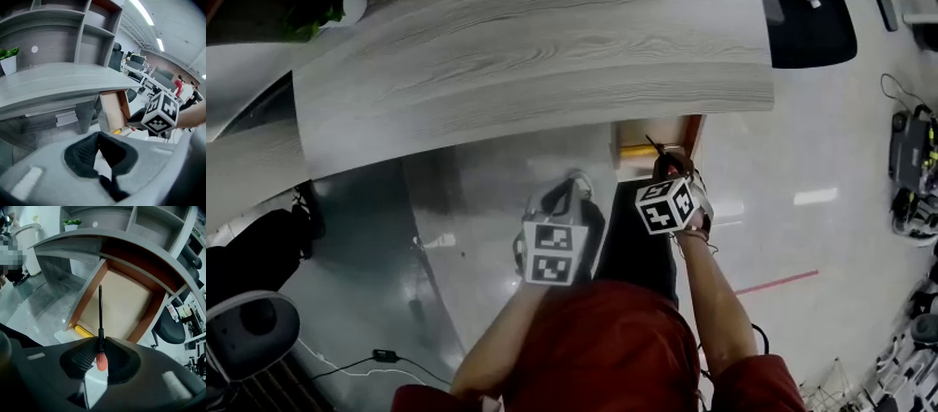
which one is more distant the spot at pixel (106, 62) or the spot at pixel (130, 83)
The spot at pixel (106, 62)
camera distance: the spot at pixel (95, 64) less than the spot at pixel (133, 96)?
Yes
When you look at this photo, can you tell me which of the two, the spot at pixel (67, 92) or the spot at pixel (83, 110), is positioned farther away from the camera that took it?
The spot at pixel (83, 110)
